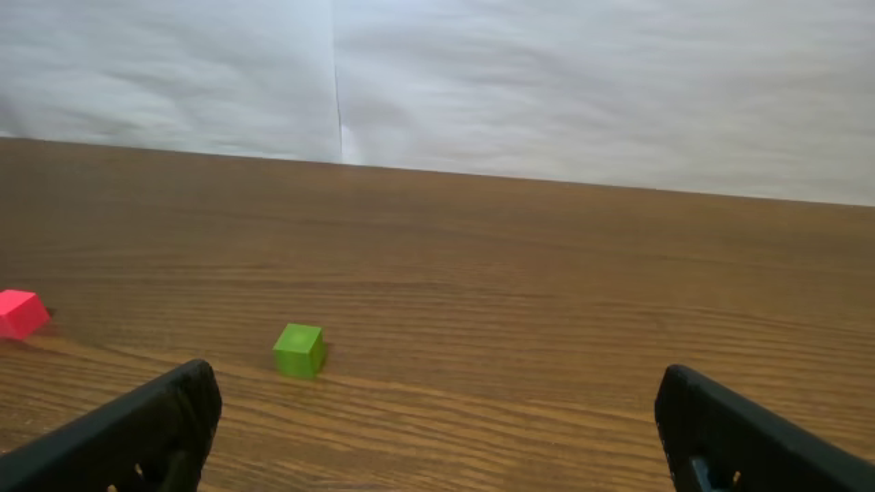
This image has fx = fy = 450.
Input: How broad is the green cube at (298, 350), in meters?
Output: 0.035 meters
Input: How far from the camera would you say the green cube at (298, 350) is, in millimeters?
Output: 303 millimeters
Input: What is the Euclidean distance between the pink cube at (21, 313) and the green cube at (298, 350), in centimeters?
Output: 23.2 centimeters
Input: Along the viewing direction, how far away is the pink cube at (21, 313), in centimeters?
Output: 34.3 centimeters
